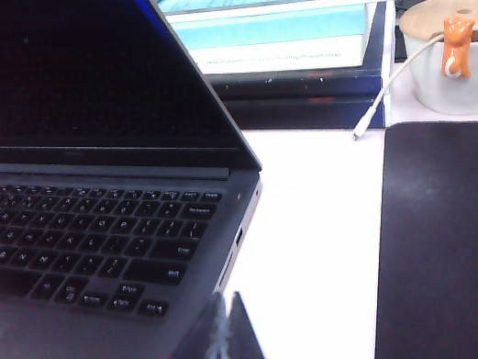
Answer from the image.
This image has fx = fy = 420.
Straight-line distance, gripper fingertips to the keyboard deck seen at 42,240 (m)? 0.268
How far is it from the fingertips to the lid seen at 422,21 (m)? 0.328
